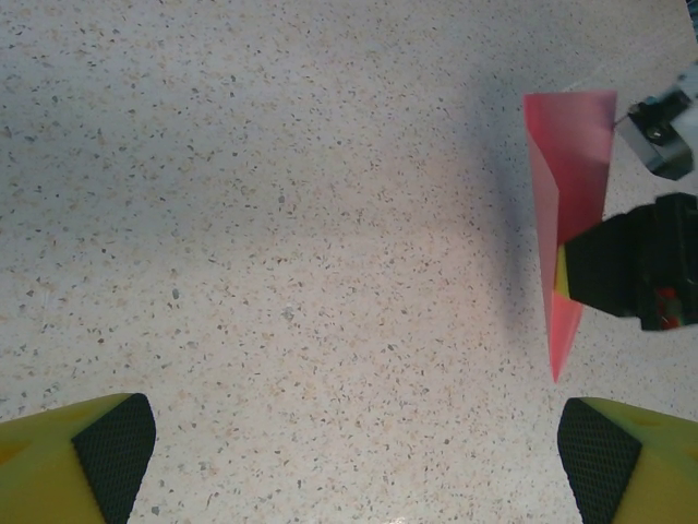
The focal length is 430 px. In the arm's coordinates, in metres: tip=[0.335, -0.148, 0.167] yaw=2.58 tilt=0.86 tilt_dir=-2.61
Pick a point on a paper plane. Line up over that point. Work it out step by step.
Paper plane: pixel (567, 186)
Spot straight below the gripper: (220, 394)
Error right in the image ≈ 0.195 m
Error up in the image ≈ 0.130 m
Image right, in the arm's axes = (cos(yaw), sin(yaw)) = (cos(2.58), sin(2.58)) = (-0.846, 0.533)
Image up, in the arm's axes = (-sin(yaw), cos(yaw)) = (-0.533, -0.846)
Move = error right * image right + error up * image up = 0.195 * (-0.846, 0.533) + 0.130 * (-0.533, -0.846) = (-0.234, -0.006) m
Target = tip + move = (0.335, -0.148) + (-0.234, -0.006) = (0.101, -0.154) m
Length of the move = sqrt((-0.234)^2 + (-0.006)^2) = 0.234 m
Lined up before moving (within 0.02 m)? 0.234 >= 0.02, so no
